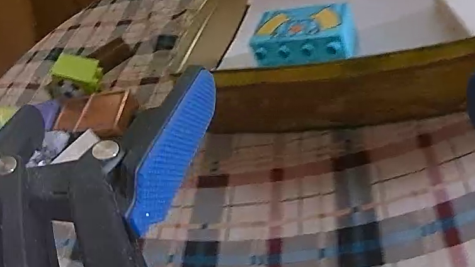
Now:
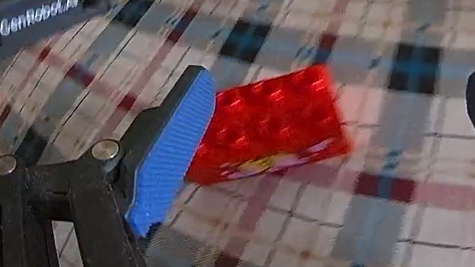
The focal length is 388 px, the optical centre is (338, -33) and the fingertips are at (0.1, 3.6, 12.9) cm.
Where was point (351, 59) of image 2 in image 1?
[154, 258]
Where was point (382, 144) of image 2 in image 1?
out of view
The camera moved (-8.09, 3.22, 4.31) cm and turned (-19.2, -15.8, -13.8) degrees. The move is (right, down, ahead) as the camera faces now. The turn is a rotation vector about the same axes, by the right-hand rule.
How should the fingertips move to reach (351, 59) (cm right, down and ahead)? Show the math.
In image 1: (154, 258)
Lens distortion: too large to triangulate
Depth by eye ≈ 16.5 cm
Right of the camera = (x - centre x) × depth / focal length = (351 - 338) × 16.5 / 388 = 0.6 cm
Down from the camera = (y - centre y) × depth / focal length = (59 - (-33)) × 16.5 / 388 = 3.9 cm
From the fingertips = (right, down, depth) - fingertips = (0.6, 3.9, 16.5) - (0.1, 3.6, 12.9) = (0.5, 0.3, 3.6) cm
Is that point where the fingertips would close? no
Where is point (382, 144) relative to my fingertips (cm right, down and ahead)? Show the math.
In image 1: out of view, so can't triangulate
Depth by eye ≈ 13.2 cm
Right of the camera ≈ 1.6 cm
Down from the camera ≈ 6.5 cm
From the fingertips = (right, down, depth) - fingertips = (1.6, 6.5, 13.2) - (0.1, 3.6, 12.9) = (1.5, 2.9, 0.3) cm
Is that point where the fingertips would close? no
